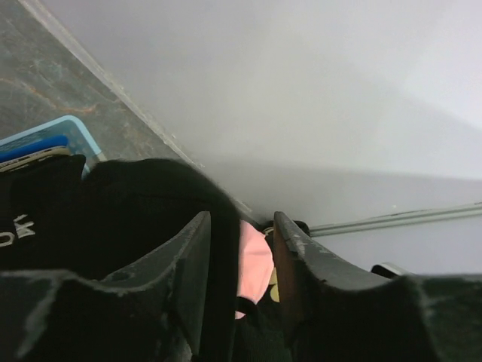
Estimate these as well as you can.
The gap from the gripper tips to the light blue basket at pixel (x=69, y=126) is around 0.37 m.
